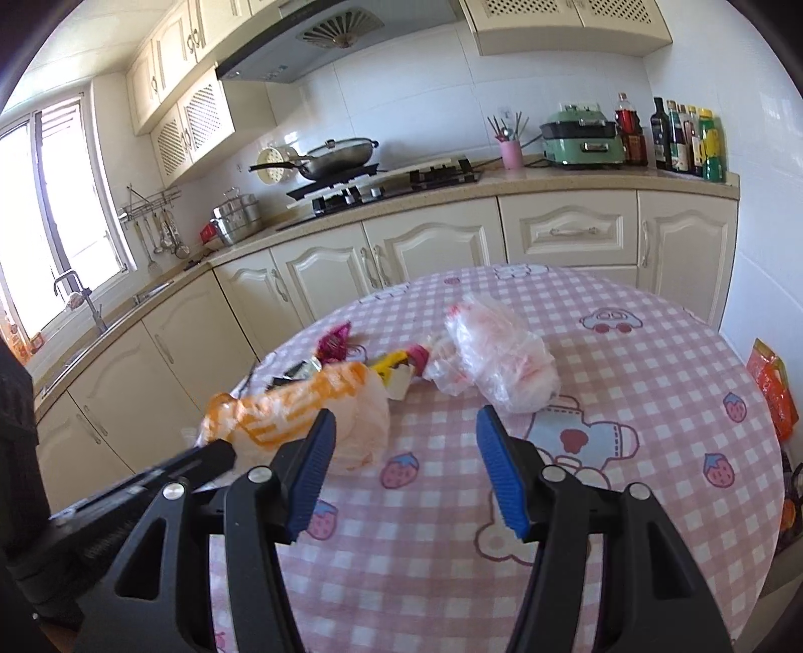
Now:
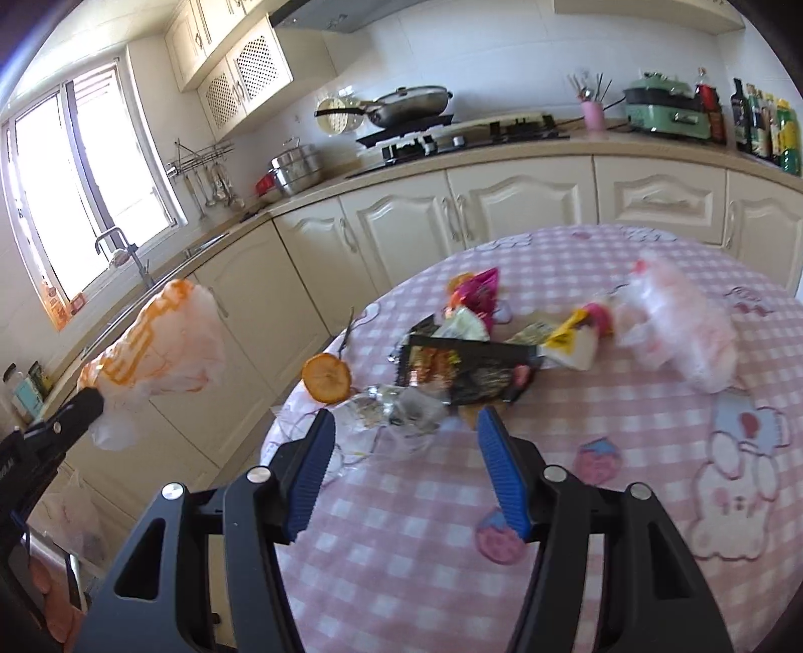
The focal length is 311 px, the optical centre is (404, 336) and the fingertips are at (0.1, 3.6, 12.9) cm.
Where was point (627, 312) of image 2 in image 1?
[442, 349]
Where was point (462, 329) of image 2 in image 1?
[311, 373]
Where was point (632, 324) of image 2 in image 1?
[438, 360]
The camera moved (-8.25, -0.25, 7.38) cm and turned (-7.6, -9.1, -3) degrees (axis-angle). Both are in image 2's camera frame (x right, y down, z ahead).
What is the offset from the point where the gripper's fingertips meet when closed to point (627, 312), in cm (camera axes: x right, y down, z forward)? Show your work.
Match in image 1: (442, 349)
Lens distortion: too large to triangulate
Estimated depth: about 17.4 cm
Right of the camera: about 15.4 cm
Down from the camera: about -1.7 cm
From the fingertips = (right, down, depth) - fingertips = (15.4, -1.7, 17.4) - (0.1, 3.6, 12.9) = (15.3, -5.3, 4.5) cm
Between the fingers? no
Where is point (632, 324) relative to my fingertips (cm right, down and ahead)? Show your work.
Match in image 1: (438, 360)
Lens distortion: too large to triangulate
Estimated depth: about 16.5 cm
Right of the camera: about 15.1 cm
Down from the camera: about -0.8 cm
From the fingertips = (right, down, depth) - fingertips = (15.1, -0.8, 16.5) - (0.1, 3.6, 12.9) = (15.0, -4.4, 3.6) cm
Between the fingers? no
